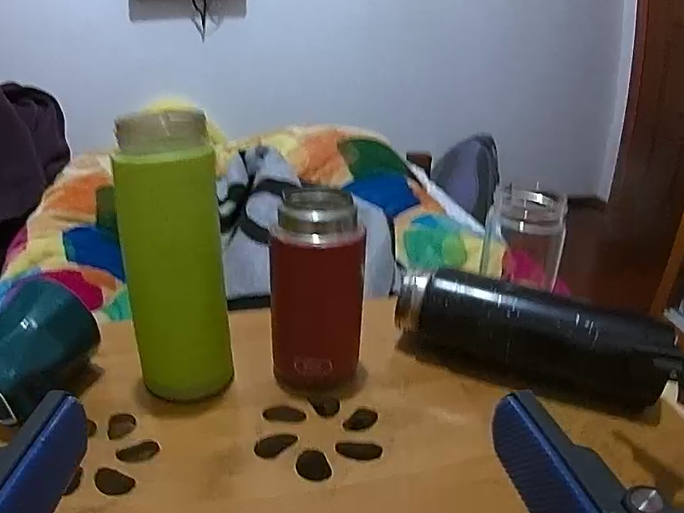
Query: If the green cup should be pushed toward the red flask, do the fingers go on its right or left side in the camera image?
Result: left
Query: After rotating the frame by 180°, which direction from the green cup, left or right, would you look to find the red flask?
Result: left
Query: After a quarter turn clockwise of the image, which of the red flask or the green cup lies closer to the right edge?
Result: the red flask
